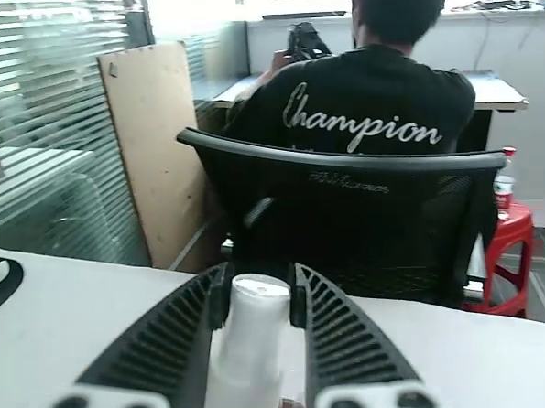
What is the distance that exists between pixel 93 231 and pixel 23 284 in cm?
54.7

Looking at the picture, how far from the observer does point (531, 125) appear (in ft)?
7.01

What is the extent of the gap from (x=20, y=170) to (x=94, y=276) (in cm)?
44.6

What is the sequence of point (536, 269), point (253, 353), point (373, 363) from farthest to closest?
point (536, 269), point (253, 353), point (373, 363)

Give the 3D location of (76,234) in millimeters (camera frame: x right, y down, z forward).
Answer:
(-502, 79, 1060)

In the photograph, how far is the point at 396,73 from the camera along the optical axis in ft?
2.65

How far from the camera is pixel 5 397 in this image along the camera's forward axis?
1.406 ft

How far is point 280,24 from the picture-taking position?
2133mm

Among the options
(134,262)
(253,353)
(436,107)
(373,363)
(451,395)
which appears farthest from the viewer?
(134,262)

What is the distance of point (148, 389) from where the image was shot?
78mm

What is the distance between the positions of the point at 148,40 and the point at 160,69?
0.09m

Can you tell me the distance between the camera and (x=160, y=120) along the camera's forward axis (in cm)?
134.7

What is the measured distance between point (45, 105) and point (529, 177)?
7.650 ft

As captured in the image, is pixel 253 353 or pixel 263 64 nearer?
pixel 253 353

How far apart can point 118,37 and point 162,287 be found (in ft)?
2.84

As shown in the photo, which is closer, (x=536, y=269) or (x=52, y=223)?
(x=52, y=223)

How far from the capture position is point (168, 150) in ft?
4.58

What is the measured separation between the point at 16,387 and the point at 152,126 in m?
0.97

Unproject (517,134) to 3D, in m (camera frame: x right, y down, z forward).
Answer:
(1.279, -0.361, 2.172)

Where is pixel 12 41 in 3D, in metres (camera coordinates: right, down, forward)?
(-0.533, -0.333, 0.851)

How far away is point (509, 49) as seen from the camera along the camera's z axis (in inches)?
78.72

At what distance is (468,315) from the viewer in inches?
20.35

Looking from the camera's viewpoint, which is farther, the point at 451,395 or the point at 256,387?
the point at 451,395
